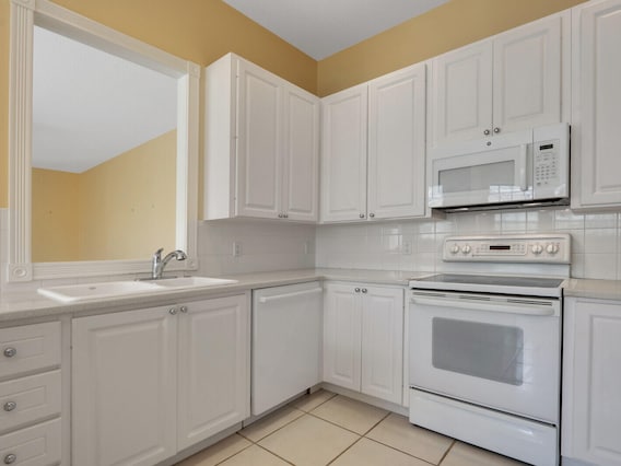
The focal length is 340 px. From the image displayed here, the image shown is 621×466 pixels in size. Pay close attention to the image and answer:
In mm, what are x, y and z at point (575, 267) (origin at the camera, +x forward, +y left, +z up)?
(2062, -1634, -212)

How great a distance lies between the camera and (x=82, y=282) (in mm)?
1839

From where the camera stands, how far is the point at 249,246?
2.69 metres

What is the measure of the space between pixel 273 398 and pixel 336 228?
1.59 meters

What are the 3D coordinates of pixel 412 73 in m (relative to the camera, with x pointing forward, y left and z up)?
(2.42, -0.74, 1.14)

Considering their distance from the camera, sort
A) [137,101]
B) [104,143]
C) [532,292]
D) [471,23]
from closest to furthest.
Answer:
[532,292], [471,23], [137,101], [104,143]

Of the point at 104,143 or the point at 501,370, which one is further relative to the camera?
the point at 104,143

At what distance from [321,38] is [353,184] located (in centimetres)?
142

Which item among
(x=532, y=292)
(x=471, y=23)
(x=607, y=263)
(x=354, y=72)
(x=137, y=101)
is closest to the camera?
(x=532, y=292)

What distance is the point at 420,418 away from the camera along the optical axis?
6.67ft

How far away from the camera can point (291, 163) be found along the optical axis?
8.64ft

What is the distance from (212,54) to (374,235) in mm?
1892

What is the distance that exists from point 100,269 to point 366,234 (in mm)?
2002

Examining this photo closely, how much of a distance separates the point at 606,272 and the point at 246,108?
2455 mm

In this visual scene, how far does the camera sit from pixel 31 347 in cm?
123

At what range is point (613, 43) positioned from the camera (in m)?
1.74

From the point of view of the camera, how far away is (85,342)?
1363mm

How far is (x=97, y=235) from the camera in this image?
624 centimetres

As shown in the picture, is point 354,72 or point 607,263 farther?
point 354,72

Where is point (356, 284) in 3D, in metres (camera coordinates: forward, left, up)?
(2.35, -0.32, -0.36)

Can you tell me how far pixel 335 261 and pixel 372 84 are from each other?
1.56 metres

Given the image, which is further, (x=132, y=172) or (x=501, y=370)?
(x=132, y=172)

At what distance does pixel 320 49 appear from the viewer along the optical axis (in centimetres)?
325
